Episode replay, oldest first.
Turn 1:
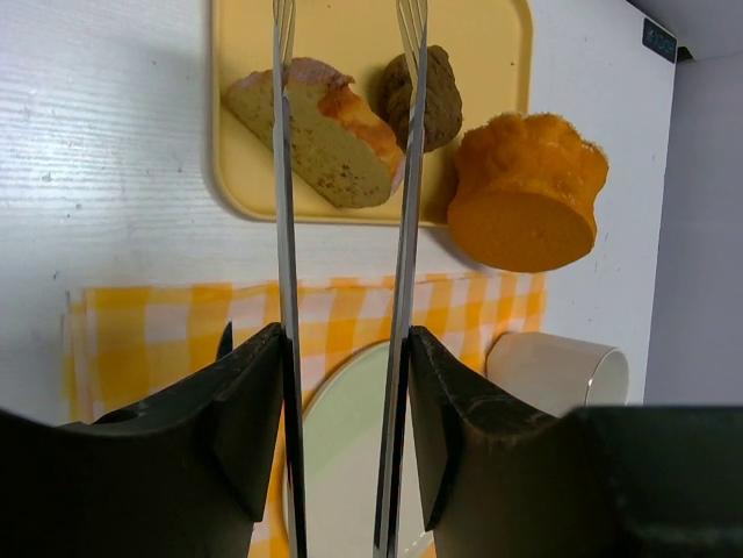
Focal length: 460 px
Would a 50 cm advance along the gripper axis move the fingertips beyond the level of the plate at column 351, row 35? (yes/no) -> Yes.
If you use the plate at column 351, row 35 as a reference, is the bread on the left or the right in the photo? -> right
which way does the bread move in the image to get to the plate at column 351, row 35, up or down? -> up
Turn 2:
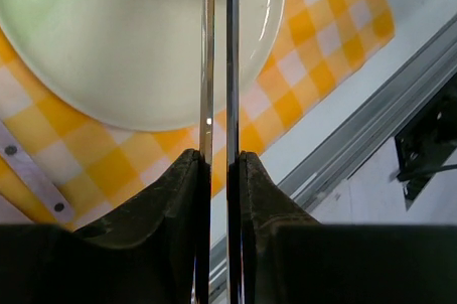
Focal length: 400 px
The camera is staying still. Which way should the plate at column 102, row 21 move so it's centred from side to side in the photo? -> right
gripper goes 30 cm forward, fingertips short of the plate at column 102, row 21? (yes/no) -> No.
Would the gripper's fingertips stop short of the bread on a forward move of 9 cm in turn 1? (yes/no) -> Yes.
